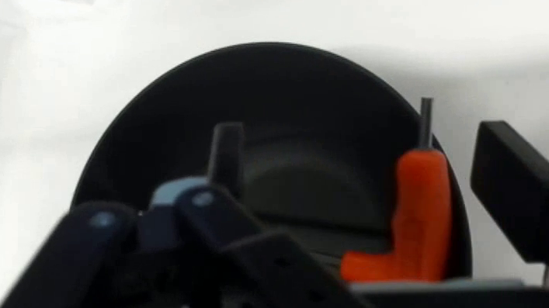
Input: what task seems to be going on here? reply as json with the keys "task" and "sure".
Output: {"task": "picking up an orange-handled tool from a black bowl or placing it there", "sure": false}
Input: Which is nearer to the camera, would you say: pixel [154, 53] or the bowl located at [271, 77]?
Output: The bowl located at [271, 77]
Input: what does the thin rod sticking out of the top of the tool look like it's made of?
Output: it looks like it's made of metal.
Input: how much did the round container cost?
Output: i can't tell what it cost from a photo.
